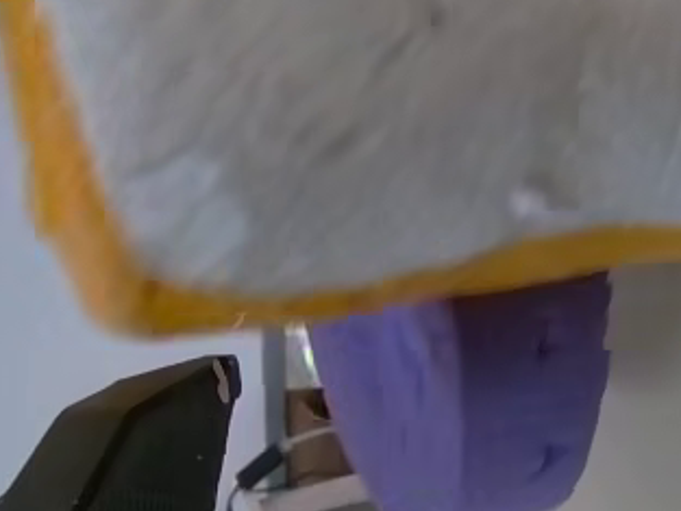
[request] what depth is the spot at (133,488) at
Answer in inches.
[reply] Approximately 2.9 in.
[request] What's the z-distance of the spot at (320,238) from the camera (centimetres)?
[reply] Approximately 6.9 cm.
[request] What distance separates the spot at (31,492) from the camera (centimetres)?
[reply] Approximately 6.9 cm.
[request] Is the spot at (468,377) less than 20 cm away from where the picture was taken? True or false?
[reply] True.
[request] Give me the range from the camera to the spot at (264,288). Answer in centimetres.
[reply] Approximately 7.2 cm.
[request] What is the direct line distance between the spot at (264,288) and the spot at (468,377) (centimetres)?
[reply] Approximately 5.9 cm.
